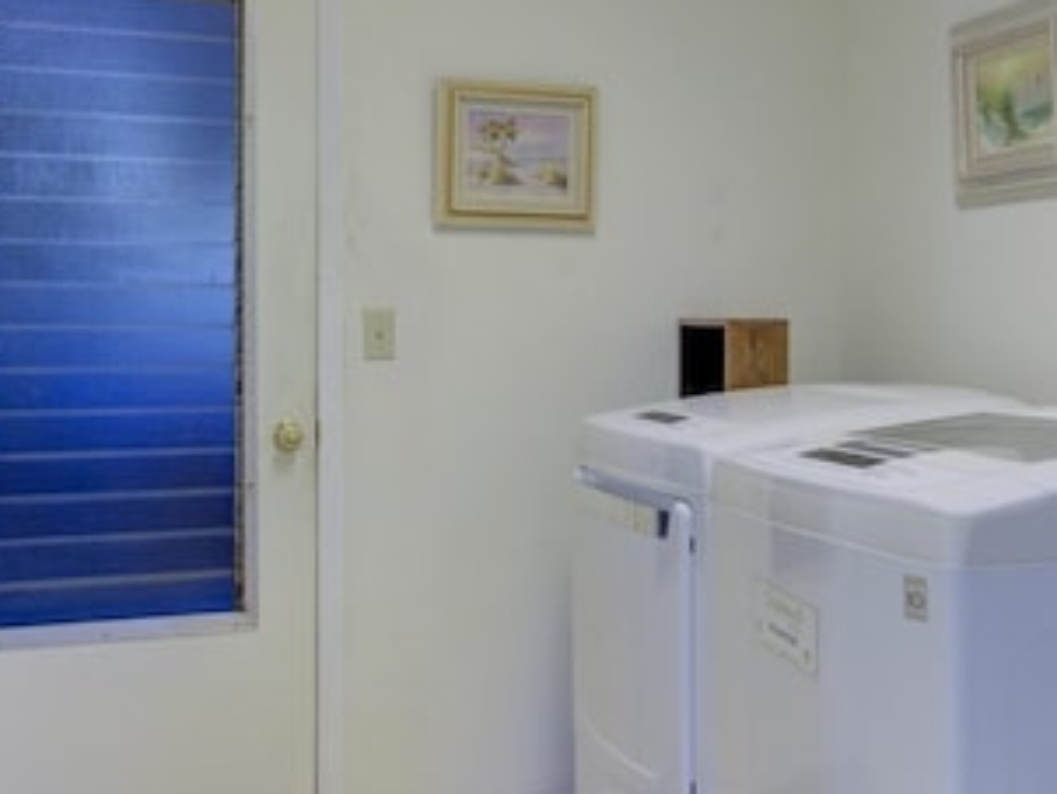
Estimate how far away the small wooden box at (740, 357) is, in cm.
282.6
